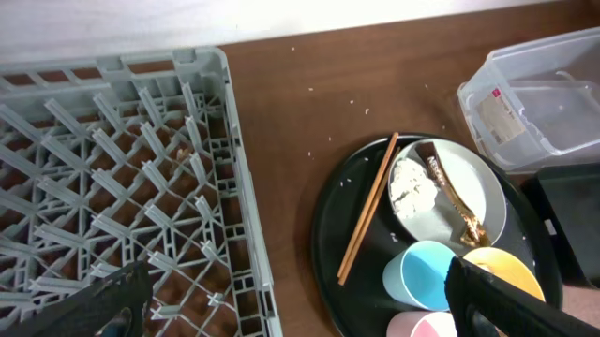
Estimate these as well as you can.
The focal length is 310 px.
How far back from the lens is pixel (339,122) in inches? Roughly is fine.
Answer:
around 20 inches
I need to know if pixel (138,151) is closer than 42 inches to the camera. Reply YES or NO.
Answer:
YES
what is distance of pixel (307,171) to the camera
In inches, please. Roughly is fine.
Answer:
around 19 inches
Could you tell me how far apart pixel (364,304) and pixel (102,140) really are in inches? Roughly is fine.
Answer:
around 15 inches
